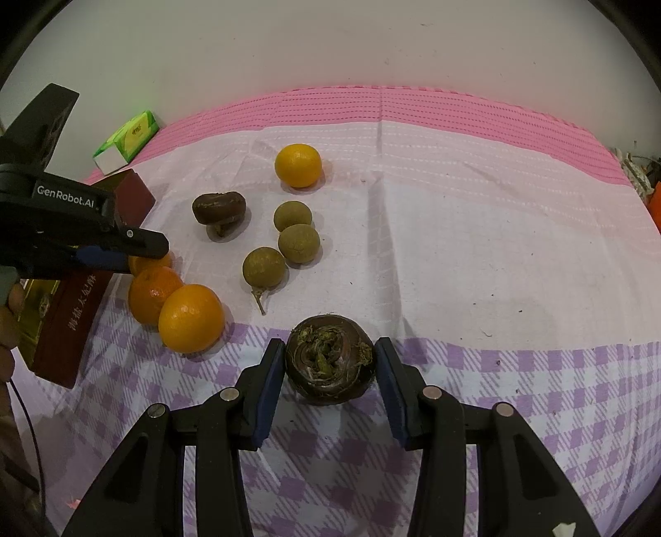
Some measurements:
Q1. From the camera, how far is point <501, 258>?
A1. approximately 144 mm

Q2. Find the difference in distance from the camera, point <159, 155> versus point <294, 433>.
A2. approximately 198 mm

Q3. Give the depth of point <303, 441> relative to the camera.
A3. approximately 107 mm

